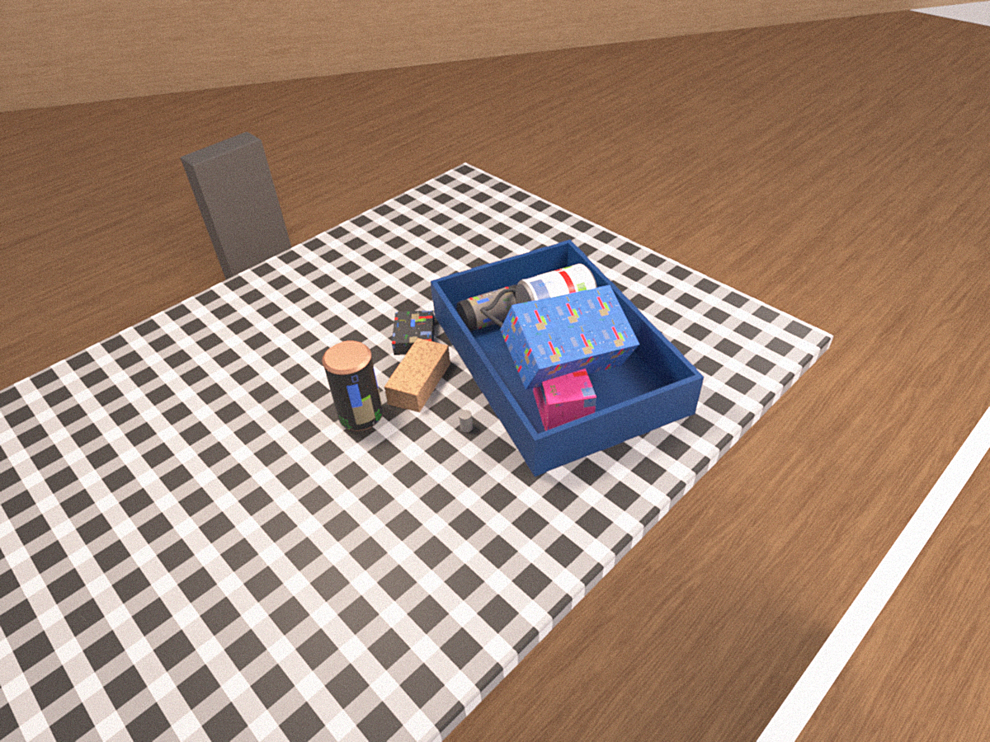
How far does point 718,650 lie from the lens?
148.7 cm

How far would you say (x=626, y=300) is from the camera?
1.085 metres

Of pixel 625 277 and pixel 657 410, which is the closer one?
pixel 657 410

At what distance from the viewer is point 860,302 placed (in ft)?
7.553

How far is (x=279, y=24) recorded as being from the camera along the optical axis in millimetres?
3660

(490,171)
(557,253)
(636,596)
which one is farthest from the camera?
(490,171)

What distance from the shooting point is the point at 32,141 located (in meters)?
3.409

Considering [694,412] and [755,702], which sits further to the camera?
[755,702]

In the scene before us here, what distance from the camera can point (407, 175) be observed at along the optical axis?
3.030m

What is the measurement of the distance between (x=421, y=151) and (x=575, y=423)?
100.63 inches

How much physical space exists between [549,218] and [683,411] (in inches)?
22.38

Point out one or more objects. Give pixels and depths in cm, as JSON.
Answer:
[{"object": "can", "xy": [353, 385], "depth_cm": 94.4}, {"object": "box", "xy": [417, 375], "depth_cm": 103.4}]

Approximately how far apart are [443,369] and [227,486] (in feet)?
1.154

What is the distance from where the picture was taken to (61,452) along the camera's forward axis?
3.288 feet

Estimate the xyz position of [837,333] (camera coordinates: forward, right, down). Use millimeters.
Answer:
(2196, 1077, -118)

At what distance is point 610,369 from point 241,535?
577 mm

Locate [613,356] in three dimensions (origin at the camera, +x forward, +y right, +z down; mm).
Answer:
(975, 165, -20)

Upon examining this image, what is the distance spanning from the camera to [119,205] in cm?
293.1
